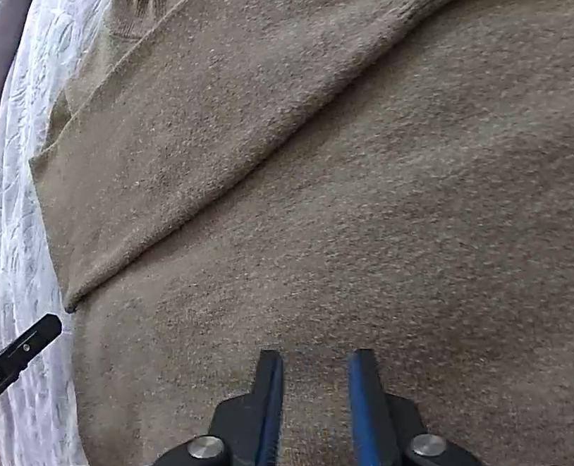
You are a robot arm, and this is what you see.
Query: Depth check: which is nearer the camera, the spot at (132, 26) or the spot at (381, 459)?
Result: The spot at (381, 459)
Query: How far are the spot at (376, 334) and the spot at (104, 167) from each other in metres?
Result: 0.225 m
Query: What depth does the camera see the spot at (104, 167) at in metres?
Result: 0.281 m
Query: checking depth order, the spot at (376, 334) or the spot at (168, 287) nearer the camera?
Result: The spot at (376, 334)
Query: what is distance between the spot at (168, 287) and the spot at (85, 214)
[metres]
Result: 0.122 m
Query: Which is the far one, the spot at (53, 448) or the spot at (85, 214)?
Result: The spot at (53, 448)
